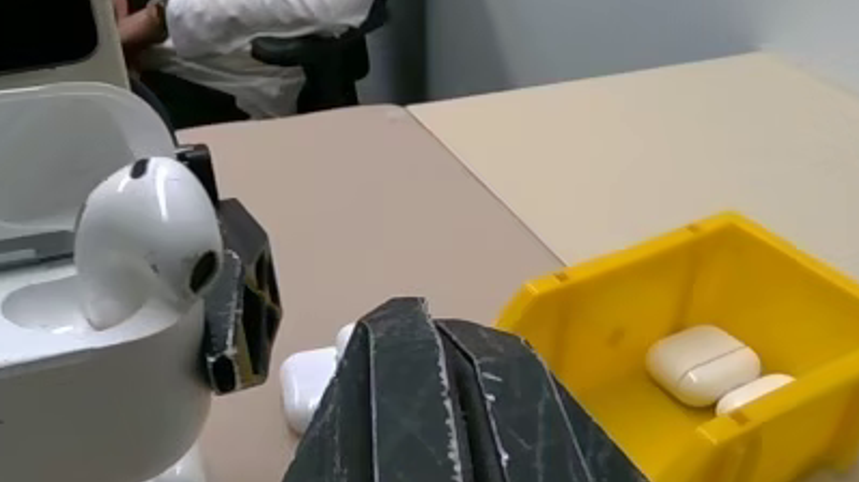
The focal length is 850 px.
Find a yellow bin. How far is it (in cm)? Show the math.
Pixel: (817, 328)
Endpoints: (644, 243), (842, 467)
Size in pixels = √((842 - 644)² + (467 - 243)²) = 299 px
Physical size ≈ 12.8 cm
Distance from the camera = focal length · physical size / size in pixels = 850 · 12.8 / 299 = 36.4 cm
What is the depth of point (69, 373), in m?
0.097
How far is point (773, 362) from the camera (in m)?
0.405
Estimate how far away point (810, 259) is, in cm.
39.0
